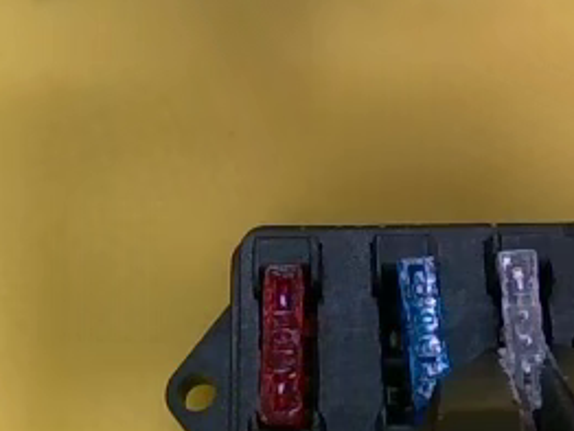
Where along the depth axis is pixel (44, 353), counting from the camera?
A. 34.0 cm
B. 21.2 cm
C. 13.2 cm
C.

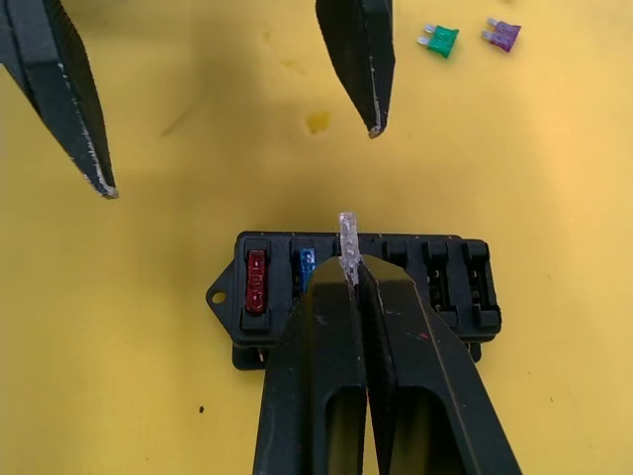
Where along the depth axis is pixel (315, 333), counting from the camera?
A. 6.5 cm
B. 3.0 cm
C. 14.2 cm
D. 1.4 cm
A.

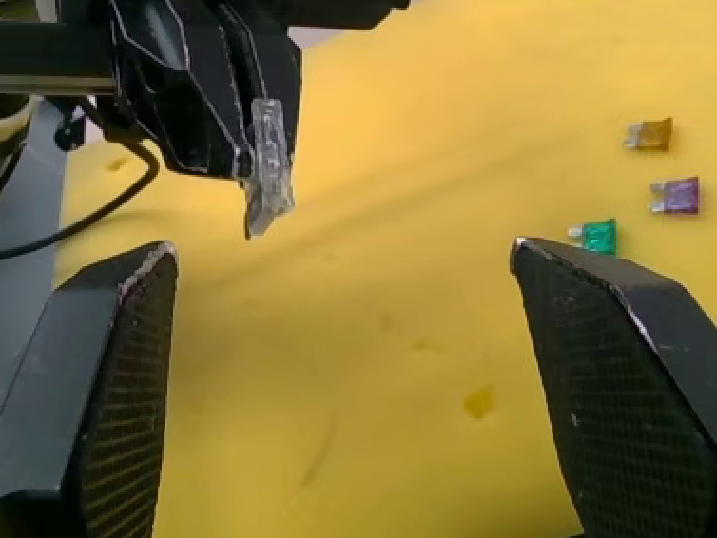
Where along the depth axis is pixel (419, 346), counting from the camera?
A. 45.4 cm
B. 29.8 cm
B.

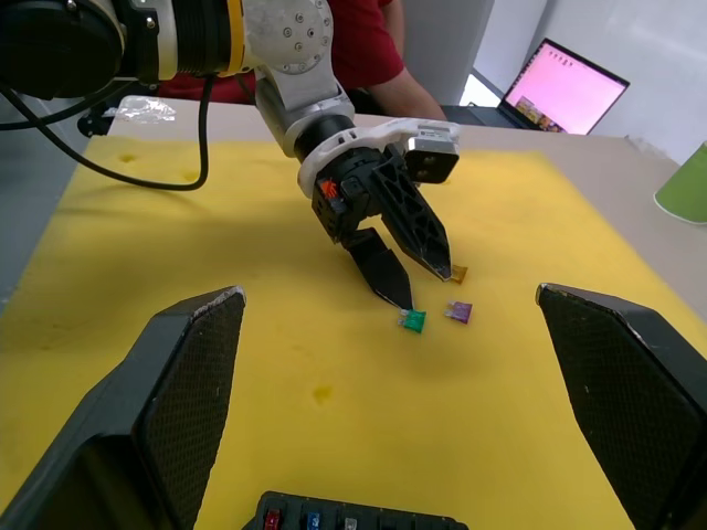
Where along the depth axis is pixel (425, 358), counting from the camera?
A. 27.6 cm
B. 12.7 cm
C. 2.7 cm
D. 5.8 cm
A.

